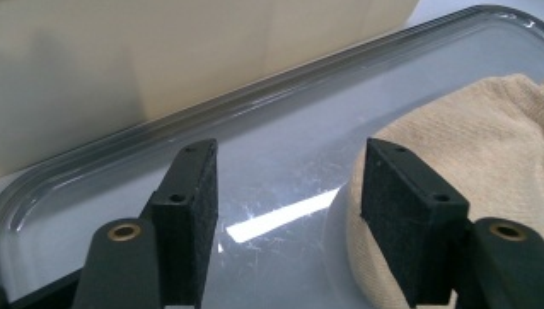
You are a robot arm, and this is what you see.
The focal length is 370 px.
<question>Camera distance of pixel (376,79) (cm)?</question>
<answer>19.1 cm</answer>
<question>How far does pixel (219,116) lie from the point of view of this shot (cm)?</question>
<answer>16.6 cm</answer>
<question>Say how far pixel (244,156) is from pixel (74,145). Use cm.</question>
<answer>6.9 cm</answer>
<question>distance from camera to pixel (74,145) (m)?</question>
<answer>0.145 m</answer>
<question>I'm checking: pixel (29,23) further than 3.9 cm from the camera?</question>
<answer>yes</answer>
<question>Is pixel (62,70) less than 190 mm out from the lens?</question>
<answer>yes</answer>
